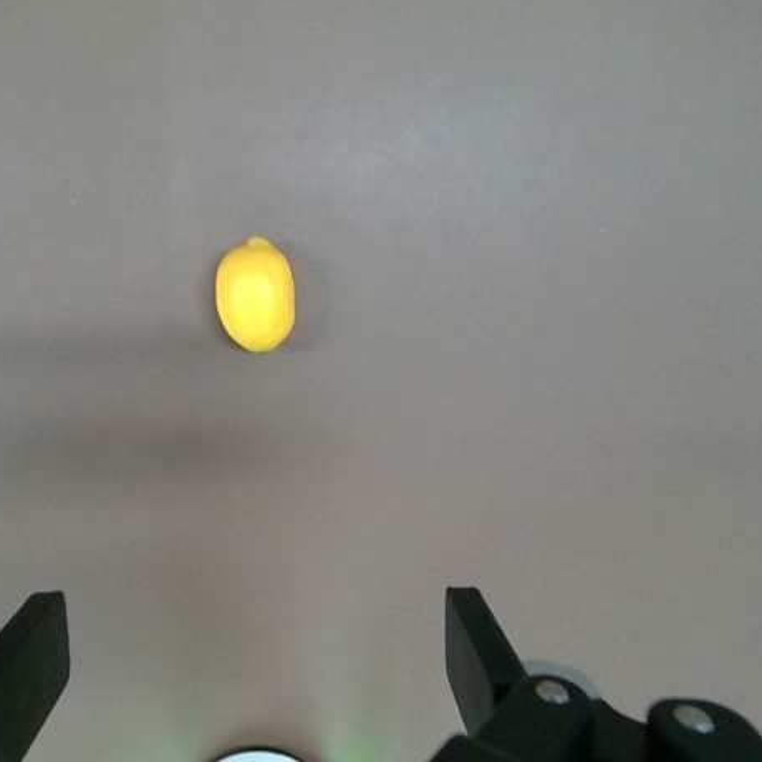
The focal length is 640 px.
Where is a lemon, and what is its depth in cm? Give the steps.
Pixel: (255, 282)
Edge pixels: (255, 236), (255, 352)
Size in pixels = 352 - 236 = 116 px
Real size ≈ 9.1 cm
Depth = focal length * real size / size in pixels = 640 * 9.1 / 116 = 50.2 cm
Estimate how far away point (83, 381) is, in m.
0.562
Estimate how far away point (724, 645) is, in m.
0.615
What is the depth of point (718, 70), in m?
0.506
